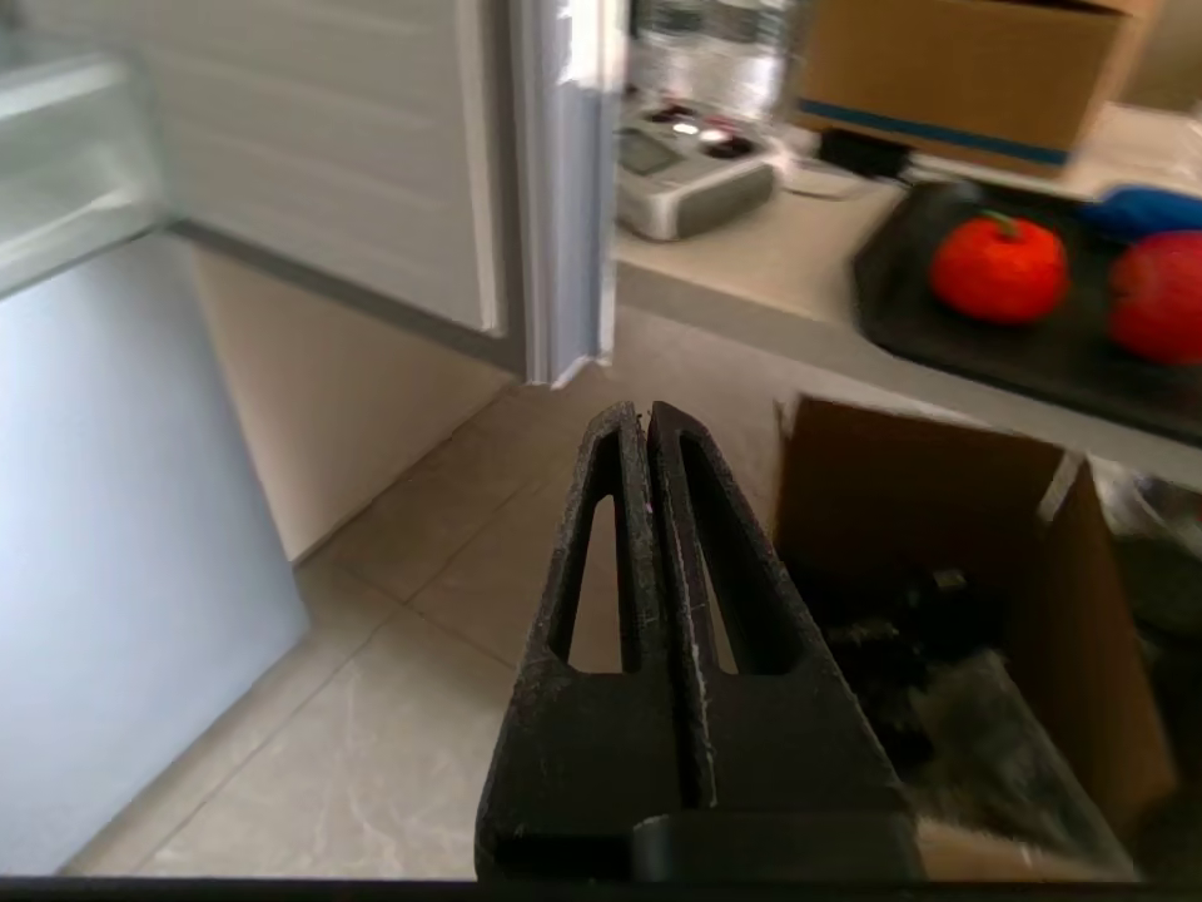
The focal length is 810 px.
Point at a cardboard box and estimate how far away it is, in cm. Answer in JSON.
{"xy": [975, 79], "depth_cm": 73.3}
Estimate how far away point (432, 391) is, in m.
1.532
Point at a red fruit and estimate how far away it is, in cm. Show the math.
Pixel: (1192, 279)
Endpoints: (1192, 232), (1192, 363)
Span in the image = 363 - 232 = 131 px
Actual span ~ 8.3 cm
Depth = focal length * actual span / span in the image = 810 * 8.3 / 131 = 51.3 cm
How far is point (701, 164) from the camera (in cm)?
65.8
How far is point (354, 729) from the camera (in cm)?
126.3
